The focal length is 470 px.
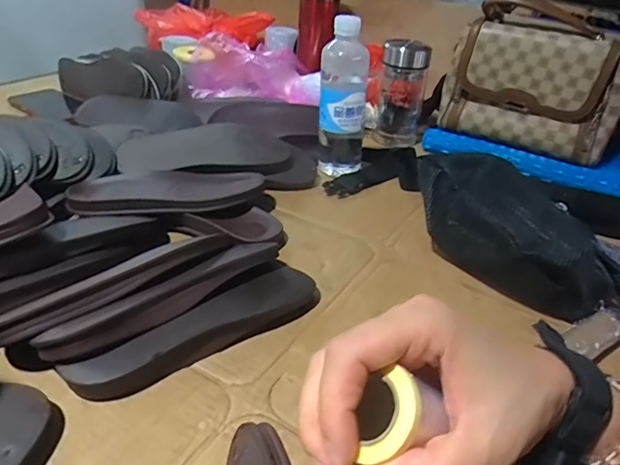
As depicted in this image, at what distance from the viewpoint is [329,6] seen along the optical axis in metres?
0.852

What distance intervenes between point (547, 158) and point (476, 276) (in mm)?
339

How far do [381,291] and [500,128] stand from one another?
0.432m

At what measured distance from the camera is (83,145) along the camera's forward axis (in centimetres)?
56.6

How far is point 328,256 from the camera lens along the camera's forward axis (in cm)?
50.6

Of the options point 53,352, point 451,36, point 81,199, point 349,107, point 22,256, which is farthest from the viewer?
point 451,36

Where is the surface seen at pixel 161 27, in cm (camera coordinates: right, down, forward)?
(-30.1, -41.8, 98.9)

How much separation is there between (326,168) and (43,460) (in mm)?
479

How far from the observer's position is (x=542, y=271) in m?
0.418

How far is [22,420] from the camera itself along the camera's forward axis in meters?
0.312

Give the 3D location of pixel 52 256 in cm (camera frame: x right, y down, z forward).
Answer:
(-21.2, 2.0, 40.8)

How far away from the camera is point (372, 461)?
0.181 metres

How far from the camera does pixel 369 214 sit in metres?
0.589

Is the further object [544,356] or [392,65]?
[392,65]

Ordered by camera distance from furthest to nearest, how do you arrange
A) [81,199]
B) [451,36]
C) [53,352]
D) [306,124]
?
[451,36], [306,124], [81,199], [53,352]

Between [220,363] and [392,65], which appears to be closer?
[220,363]

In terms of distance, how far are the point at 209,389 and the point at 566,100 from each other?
0.638 metres

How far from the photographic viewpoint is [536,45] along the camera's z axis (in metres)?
0.673

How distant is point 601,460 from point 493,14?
26.47 inches

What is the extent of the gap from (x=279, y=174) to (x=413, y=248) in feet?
0.680

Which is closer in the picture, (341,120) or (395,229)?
(395,229)

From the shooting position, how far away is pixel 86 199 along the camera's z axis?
52.5 centimetres

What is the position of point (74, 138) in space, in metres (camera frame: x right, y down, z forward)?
(-0.271, -0.109, 0.567)
